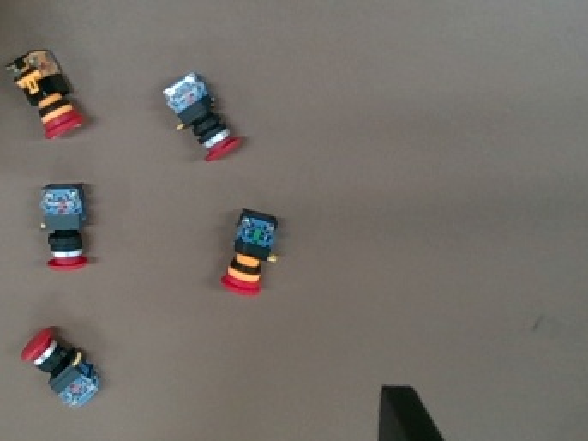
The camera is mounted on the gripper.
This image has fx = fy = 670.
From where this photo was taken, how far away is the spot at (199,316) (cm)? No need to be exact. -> 66 cm
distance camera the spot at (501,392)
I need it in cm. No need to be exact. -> 72 cm
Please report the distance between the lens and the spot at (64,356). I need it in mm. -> 644 mm
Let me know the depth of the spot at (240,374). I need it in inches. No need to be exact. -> 27 in
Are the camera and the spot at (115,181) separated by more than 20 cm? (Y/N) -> Y
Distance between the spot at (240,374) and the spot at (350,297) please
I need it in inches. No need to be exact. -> 5 in
